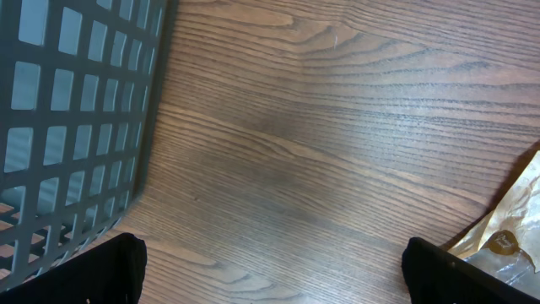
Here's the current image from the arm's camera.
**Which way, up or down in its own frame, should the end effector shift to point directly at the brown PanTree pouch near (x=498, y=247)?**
down

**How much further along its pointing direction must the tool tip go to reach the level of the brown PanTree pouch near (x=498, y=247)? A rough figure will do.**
11 cm

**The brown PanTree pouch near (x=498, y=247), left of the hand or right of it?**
right

